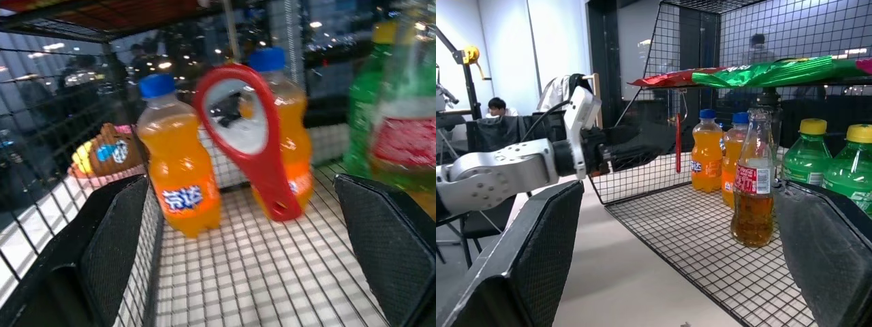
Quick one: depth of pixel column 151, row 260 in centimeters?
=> 26.8
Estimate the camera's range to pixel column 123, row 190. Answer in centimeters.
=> 8.0
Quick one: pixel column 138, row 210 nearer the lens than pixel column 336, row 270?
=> Yes
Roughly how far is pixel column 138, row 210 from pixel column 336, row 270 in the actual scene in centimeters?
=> 18.7
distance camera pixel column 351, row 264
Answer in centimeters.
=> 21.7
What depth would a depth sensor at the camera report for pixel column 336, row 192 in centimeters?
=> 10.6
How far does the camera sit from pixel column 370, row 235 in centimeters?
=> 7.9
